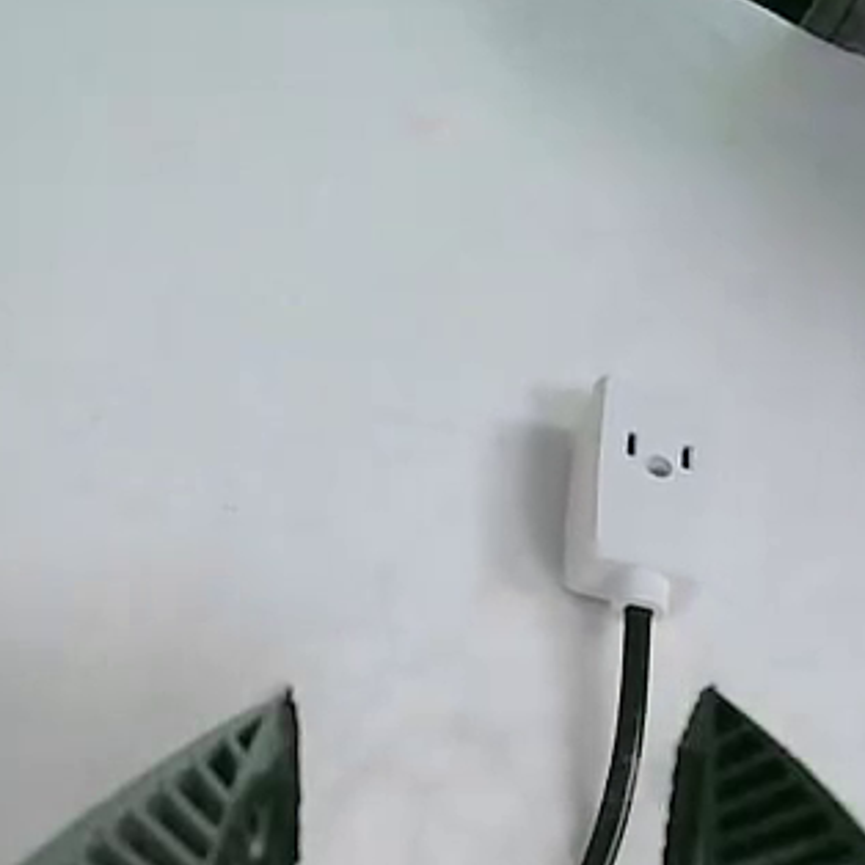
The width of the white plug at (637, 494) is 25 mm.
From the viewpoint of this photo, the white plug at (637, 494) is 243 mm away.
